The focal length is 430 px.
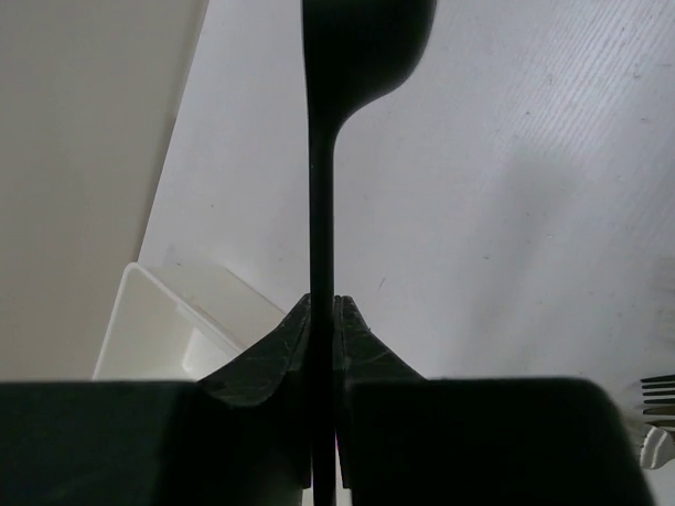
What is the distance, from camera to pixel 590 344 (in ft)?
0.86

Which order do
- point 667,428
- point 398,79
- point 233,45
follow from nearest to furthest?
point 398,79
point 667,428
point 233,45

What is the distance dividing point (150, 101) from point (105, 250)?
16.1 cm

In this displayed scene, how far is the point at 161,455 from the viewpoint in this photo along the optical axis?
32 millimetres

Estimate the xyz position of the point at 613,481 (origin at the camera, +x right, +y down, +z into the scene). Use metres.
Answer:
(0.019, 0.016, 0.029)

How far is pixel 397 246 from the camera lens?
0.32 meters

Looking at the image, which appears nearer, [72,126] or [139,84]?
[72,126]

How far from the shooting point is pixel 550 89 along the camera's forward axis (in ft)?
0.86

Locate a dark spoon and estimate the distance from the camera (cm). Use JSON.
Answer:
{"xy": [320, 185], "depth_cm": 9.8}

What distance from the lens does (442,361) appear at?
1.027 ft

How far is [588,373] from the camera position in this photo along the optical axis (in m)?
0.27

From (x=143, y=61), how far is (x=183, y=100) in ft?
0.17

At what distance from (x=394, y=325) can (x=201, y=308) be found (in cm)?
14.7

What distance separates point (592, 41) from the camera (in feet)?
0.82

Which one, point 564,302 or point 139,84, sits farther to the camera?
point 139,84

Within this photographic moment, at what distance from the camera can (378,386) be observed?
1.32 inches

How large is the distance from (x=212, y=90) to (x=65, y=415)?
0.42 meters

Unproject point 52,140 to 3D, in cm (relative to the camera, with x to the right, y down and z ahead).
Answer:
(-23.5, -9.3, 35.6)
